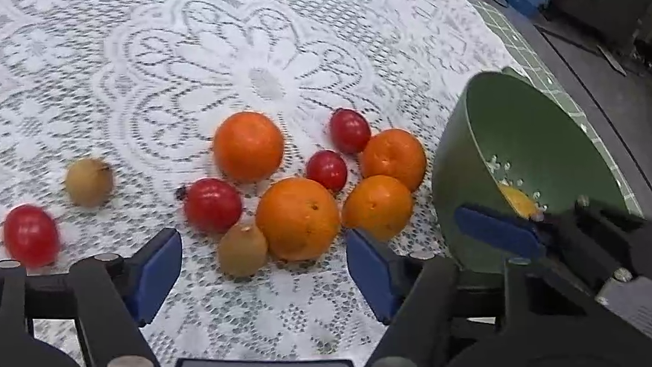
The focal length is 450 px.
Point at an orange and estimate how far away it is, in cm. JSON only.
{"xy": [297, 215], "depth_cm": 23.9}
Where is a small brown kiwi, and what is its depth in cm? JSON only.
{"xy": [88, 183], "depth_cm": 22.4}
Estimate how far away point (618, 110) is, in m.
2.004
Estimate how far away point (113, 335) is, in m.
0.068
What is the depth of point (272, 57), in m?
0.383
